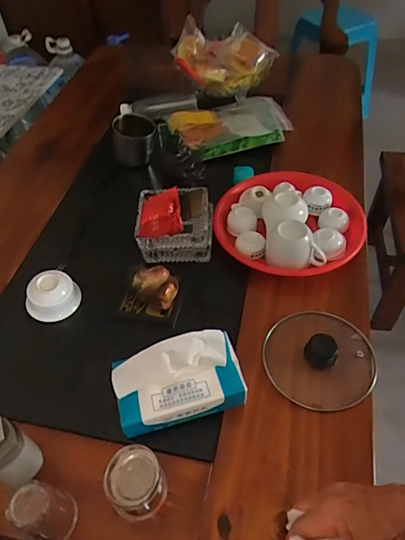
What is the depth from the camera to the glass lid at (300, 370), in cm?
58.9
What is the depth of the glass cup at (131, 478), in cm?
48.2
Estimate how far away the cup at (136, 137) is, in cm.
91.1
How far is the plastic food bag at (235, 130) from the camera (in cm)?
97.0
